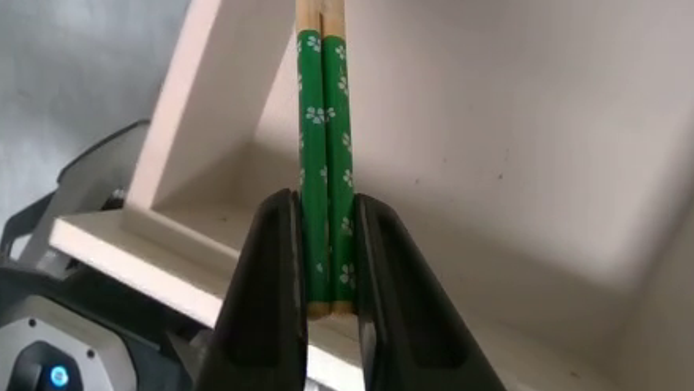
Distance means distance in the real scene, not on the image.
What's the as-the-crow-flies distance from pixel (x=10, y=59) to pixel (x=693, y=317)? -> That's roughly 107.9 centimetres.
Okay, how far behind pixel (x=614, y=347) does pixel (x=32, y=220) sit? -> That's about 29.6 centimetres.
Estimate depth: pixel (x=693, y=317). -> That's 32.4 centimetres.
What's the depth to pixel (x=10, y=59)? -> It's 92.3 centimetres away.
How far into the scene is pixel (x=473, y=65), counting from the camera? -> 43.8 centimetres.
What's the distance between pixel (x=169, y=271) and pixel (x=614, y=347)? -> 33.3 centimetres or so.
